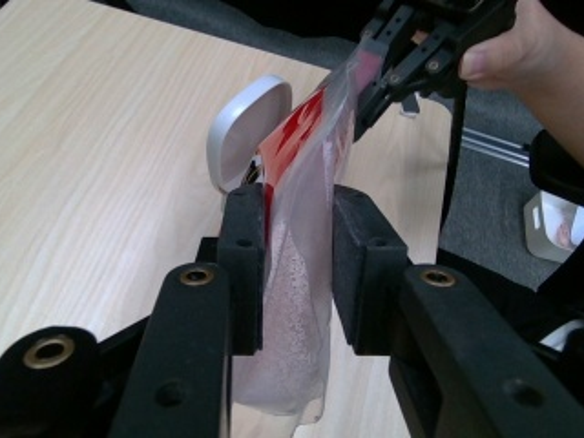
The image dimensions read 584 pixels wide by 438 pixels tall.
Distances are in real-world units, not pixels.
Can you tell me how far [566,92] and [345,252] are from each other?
32.7 cm

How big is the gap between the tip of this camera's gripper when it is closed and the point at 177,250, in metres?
0.286

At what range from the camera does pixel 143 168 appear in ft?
1.347

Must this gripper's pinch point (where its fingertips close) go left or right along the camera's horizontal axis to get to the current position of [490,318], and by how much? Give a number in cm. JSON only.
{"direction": "right", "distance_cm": 2.9}

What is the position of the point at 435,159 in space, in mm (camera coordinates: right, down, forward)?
(166, -69, 470)

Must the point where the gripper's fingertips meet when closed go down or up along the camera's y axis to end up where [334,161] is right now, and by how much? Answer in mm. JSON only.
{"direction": "up", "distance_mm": 18}

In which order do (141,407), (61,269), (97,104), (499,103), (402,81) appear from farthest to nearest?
1. (499,103)
2. (97,104)
3. (61,269)
4. (402,81)
5. (141,407)

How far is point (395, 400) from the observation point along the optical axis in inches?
13.25

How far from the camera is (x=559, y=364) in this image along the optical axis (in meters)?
0.066

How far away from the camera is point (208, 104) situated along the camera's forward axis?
46.4 centimetres

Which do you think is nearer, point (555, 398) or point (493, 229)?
point (555, 398)

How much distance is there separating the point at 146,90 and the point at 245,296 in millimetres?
445

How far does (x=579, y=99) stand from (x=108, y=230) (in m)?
0.422

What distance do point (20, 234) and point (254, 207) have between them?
0.357 meters

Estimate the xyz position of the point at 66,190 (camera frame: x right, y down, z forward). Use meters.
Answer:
(-0.228, -0.029, 0.386)

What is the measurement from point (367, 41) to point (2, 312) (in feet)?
1.192

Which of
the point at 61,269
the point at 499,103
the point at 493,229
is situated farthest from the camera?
the point at 499,103

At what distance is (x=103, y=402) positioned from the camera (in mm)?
60

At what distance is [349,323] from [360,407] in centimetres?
27.7

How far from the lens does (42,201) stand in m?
0.377

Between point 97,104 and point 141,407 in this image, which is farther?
point 97,104

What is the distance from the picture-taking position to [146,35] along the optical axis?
0.505 metres

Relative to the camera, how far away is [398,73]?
25.9 cm

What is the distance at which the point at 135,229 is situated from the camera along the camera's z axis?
1.237ft

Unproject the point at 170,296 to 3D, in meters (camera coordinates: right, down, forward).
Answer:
(-0.022, 0.014, 0.070)

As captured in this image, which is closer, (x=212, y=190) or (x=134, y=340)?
(x=134, y=340)

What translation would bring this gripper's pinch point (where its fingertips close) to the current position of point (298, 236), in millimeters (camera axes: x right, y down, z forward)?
(-2, 2, -11)
